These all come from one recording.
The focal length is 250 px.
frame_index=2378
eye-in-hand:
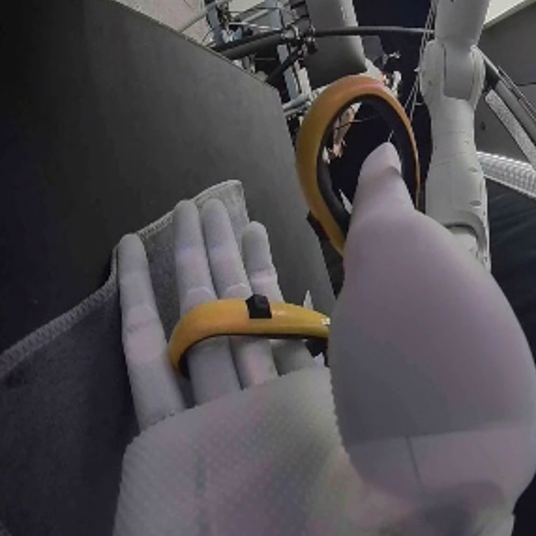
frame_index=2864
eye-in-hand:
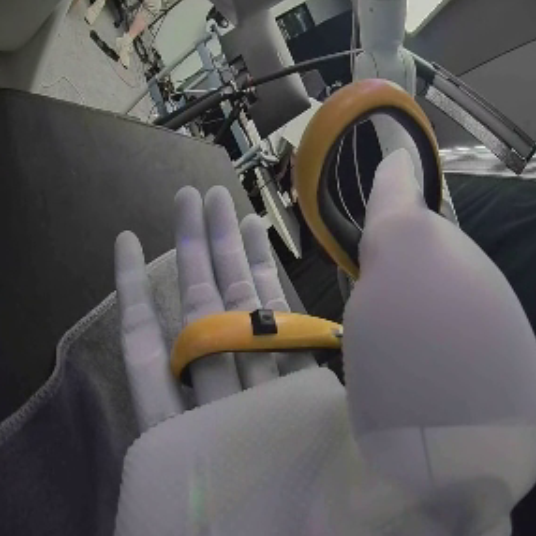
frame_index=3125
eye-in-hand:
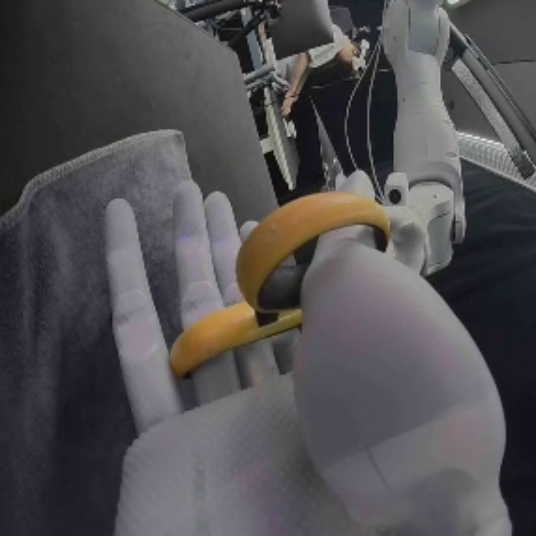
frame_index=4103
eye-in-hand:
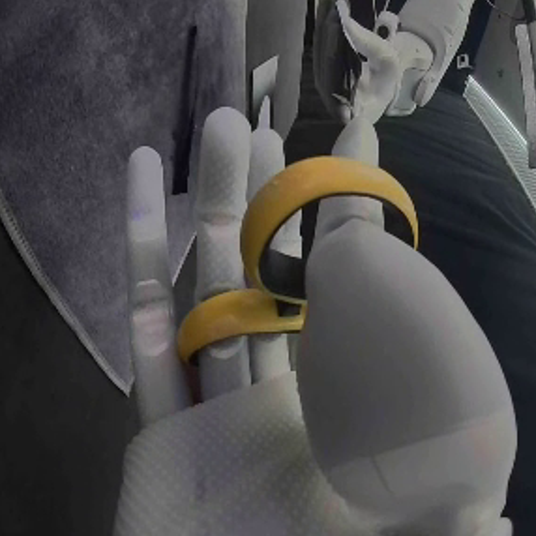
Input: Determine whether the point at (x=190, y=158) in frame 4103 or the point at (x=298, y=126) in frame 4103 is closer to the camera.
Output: The point at (x=190, y=158) in frame 4103.
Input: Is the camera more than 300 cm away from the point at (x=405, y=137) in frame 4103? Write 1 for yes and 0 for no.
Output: 0
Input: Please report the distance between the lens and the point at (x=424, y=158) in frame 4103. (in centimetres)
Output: About 138.6 cm.
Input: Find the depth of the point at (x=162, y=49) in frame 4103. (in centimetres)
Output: About 16.3 cm.
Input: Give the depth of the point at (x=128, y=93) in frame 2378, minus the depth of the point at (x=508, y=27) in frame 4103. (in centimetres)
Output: -92.8 cm.
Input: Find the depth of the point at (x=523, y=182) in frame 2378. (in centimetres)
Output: About 131.0 cm.
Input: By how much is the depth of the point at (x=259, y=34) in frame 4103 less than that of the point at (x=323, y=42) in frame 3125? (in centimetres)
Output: 74.6 cm.
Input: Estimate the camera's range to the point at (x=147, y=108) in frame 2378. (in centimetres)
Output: About 18.3 cm.
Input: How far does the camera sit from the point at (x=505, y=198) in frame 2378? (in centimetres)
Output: About 148.3 cm.
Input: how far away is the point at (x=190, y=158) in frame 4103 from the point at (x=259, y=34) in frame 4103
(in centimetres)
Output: About 22.8 cm.
